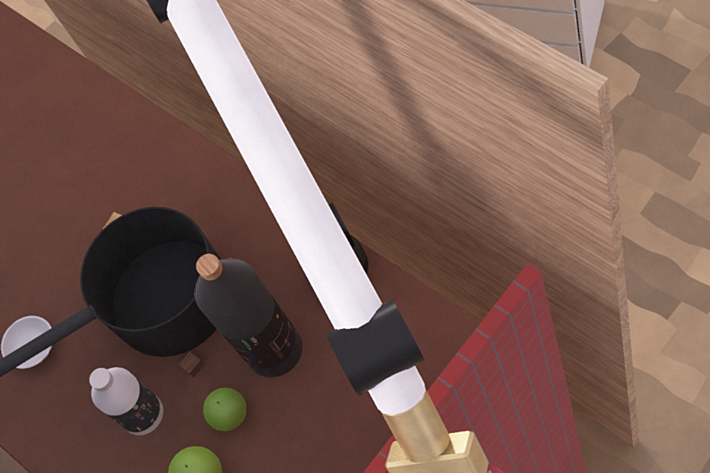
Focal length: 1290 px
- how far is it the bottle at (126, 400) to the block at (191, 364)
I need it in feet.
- Roughly 0.5 feet.
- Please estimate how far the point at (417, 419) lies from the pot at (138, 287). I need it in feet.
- Roughly 2.5 feet.
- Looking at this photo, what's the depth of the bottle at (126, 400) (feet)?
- Roughly 5.9 feet.
